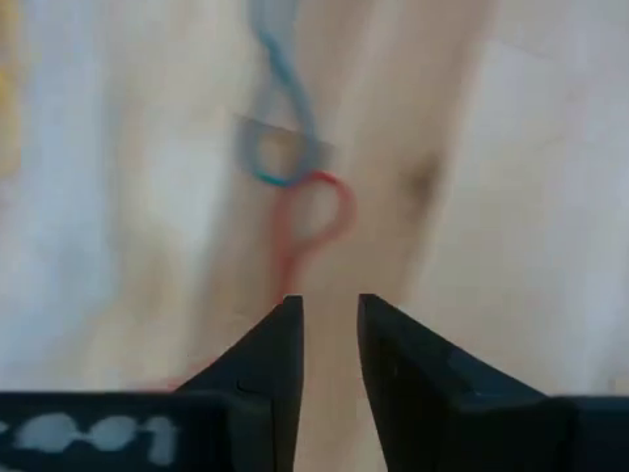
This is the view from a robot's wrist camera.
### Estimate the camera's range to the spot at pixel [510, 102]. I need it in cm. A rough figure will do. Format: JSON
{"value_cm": 17}

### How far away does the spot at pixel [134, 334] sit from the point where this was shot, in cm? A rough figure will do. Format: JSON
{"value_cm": 15}

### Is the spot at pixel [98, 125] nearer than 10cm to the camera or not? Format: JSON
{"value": false}

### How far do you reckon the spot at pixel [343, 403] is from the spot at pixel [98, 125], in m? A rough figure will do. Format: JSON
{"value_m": 0.14}

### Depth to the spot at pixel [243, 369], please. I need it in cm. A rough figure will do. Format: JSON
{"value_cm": 7}

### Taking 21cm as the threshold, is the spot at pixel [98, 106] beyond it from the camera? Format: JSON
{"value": false}

